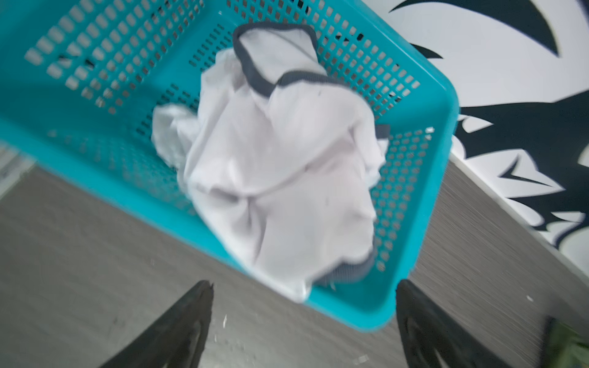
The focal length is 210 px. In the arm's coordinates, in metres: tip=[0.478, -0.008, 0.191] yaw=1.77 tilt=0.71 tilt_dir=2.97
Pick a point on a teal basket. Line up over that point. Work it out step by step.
Teal basket: pixel (350, 306)
Spot straight below the gripper: (256, 248)
Error right in the picture ≈ 0.068 m
Error up in the picture ≈ -0.035 m
Picture right, in the arm's axes = (cos(yaw), sin(yaw)) = (cos(1.77), sin(1.77)) = (-0.198, 0.980)
Picture up, in the arm's axes = (-sin(yaw), cos(yaw)) = (-0.980, -0.198)
Move = error right × picture right + error up × picture up = 0.068 × (-0.198, 0.980) + (-0.035) × (-0.980, -0.198) = (0.021, 0.074) m
New position = tip + move = (0.478, -0.008) + (0.021, 0.074) = (0.499, 0.066) m
Length of the move = √(0.021² + 0.074²) = 0.077 m
Lined up before the move (within 0.02 m)? 0.077 ≥ 0.02, so no
